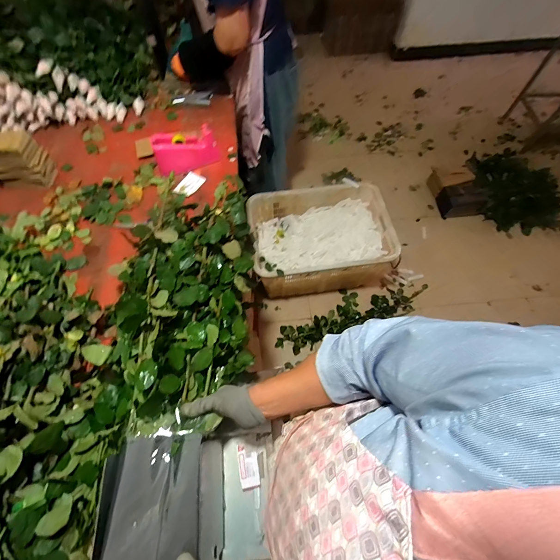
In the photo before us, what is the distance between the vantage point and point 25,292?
0.67m

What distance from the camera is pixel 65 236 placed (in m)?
0.86

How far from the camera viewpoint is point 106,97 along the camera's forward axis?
3.608 feet

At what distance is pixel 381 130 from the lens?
236.1cm

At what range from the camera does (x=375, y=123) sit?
236.4cm

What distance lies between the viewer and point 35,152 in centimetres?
88.4

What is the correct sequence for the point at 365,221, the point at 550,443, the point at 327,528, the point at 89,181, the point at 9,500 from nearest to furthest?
the point at 550,443, the point at 327,528, the point at 9,500, the point at 89,181, the point at 365,221

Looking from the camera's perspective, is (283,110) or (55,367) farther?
(283,110)

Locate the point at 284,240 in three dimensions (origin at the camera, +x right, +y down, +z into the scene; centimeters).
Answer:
(2.4, -21.1, 159.0)

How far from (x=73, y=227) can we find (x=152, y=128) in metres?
0.48

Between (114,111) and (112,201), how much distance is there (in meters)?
0.45

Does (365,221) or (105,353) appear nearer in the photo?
(105,353)

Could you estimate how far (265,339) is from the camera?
1.56 m

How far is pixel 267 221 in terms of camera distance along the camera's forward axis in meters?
1.65

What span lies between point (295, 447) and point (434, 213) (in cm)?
199.2

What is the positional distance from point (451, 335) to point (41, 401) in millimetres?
750

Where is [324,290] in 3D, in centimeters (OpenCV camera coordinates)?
(24.5, 5.8, 163.3)

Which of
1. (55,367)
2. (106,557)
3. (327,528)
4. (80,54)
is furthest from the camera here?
(80,54)

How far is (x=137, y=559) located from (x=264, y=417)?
0.25 meters

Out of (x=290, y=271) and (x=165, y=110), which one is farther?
(x=290, y=271)

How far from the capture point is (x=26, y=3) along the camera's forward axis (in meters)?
1.15

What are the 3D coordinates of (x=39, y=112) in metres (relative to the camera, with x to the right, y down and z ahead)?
(-0.840, -0.587, 1.026)

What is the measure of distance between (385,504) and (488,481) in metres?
0.07
